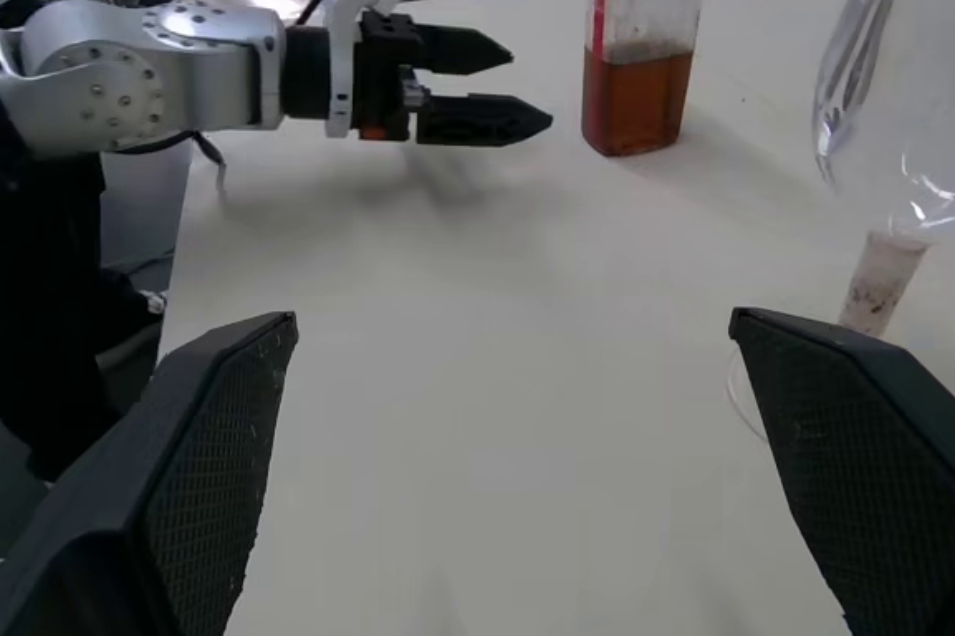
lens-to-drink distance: 38.3 cm
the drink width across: 6.1 cm
